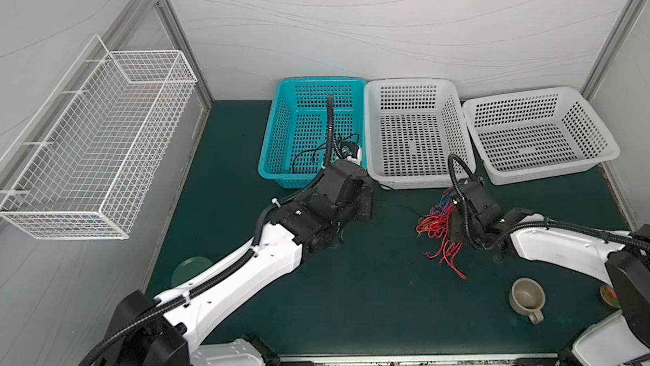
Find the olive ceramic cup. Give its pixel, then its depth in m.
(527, 296), 0.856 m
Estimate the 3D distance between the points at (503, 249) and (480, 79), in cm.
63.2
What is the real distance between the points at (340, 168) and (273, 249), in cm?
15.8
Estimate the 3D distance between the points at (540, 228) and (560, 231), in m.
0.038
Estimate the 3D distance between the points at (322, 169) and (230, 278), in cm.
21.1
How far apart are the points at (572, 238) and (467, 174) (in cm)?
29.1
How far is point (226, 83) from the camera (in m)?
1.212
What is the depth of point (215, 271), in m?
0.475
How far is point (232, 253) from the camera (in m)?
0.505
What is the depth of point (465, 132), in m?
1.041
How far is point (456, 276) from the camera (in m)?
0.892
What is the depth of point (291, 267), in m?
0.552
